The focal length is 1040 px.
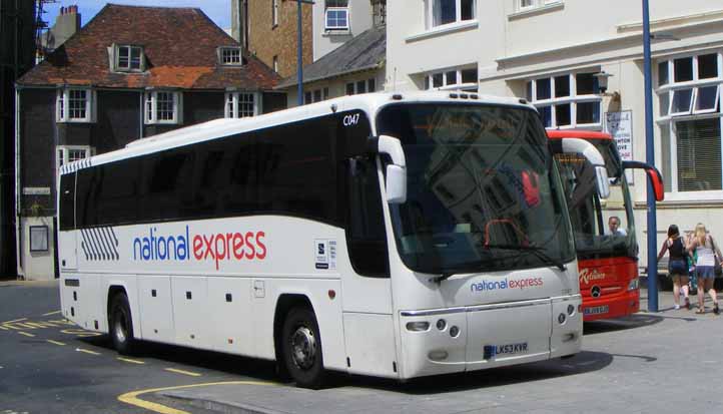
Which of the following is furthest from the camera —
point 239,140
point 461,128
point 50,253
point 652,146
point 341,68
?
point 50,253

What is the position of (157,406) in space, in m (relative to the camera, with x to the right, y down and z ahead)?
(-2.22, 2.17, 11.36)

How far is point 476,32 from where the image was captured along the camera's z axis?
30.2 m

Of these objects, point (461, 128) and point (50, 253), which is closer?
point (461, 128)

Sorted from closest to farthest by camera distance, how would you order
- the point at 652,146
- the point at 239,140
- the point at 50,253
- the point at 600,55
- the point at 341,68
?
the point at 239,140
the point at 652,146
the point at 600,55
the point at 341,68
the point at 50,253

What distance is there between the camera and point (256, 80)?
58781 millimetres

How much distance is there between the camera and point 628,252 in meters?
17.2

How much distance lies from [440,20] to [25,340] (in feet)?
55.4

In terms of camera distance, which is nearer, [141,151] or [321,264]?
[321,264]

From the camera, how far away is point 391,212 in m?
10.8

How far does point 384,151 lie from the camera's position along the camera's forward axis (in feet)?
35.1

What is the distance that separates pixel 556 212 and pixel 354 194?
7.60 feet

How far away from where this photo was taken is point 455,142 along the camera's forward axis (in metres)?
11.3

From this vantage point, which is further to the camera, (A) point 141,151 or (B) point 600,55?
(B) point 600,55

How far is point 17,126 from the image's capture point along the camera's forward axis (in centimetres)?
5619

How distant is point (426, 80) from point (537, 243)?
70.0 feet

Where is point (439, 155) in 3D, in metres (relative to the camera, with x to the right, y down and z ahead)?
(0.83, -0.55, 11.17)

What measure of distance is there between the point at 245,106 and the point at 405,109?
47677mm

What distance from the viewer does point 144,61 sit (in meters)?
58.5

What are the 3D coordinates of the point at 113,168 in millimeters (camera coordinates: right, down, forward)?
(-4188, -643, 17625)

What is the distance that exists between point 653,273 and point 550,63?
9631 millimetres

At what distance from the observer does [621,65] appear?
1013 inches

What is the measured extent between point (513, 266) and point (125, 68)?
4979 cm
